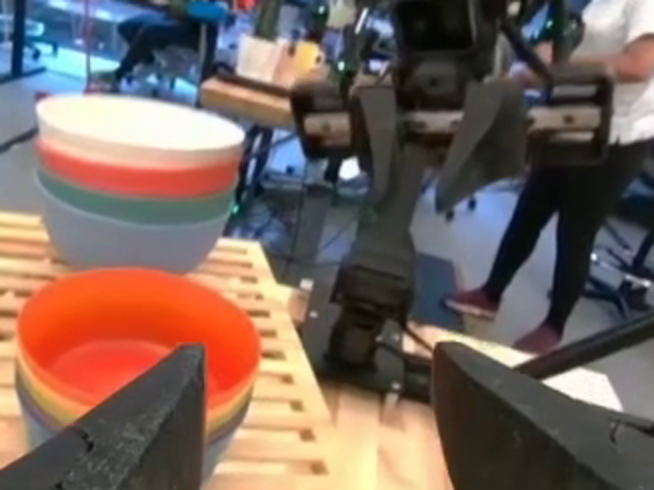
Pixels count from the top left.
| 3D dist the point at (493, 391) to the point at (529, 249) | 9.4 feet. |
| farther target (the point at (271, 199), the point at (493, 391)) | The point at (271, 199). |
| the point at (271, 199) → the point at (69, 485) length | 9.7 feet. |
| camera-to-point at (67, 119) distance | 1.4 feet. |
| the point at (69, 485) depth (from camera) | 0.2 feet. |
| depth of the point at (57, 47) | 15.4 feet. |
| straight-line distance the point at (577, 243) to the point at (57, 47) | 12.9 feet. |
